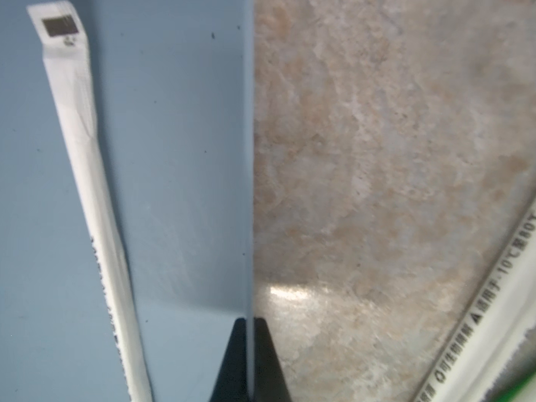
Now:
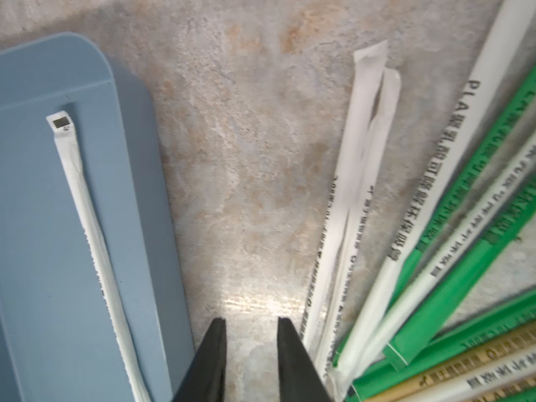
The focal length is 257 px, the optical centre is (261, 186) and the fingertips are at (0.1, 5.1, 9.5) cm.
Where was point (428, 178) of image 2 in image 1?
out of view
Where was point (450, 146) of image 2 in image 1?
out of view
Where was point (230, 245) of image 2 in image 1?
[332, 283]
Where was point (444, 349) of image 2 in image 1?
out of view
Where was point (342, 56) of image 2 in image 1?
out of view
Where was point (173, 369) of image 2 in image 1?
out of view
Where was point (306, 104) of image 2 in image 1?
[513, 93]
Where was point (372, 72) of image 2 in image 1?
out of view
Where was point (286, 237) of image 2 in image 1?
[422, 283]
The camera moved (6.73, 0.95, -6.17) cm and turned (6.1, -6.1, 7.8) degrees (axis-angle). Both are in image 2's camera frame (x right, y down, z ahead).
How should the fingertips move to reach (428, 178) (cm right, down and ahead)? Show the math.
In image 1: out of view, so can't triangulate
Depth by eye: about 13.4 cm
Right of the camera = (x - centre x) * depth / focal length = (428 - 261) * 13.4 / 257 = 8.7 cm
Down from the camera = (y - centre y) * depth / focal length = (178 - 186) * 13.4 / 257 = -0.4 cm
From the fingertips = (right, down, depth) - fingertips = (8.7, -0.4, 13.4) - (0.1, 5.1, 9.5) = (8.6, -5.5, 3.9) cm
Is that point where the fingertips would close? no
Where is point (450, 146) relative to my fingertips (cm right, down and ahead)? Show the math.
In image 1: out of view, so can't triangulate
Depth by eye: about 12.9 cm
Right of the camera: about 9.5 cm
Down from the camera: about -1.8 cm
From the fingertips = (right, down, depth) - fingertips = (9.5, -1.8, 12.9) - (0.1, 5.1, 9.5) = (9.4, -6.9, 3.4) cm
Is that point where the fingertips would close? no
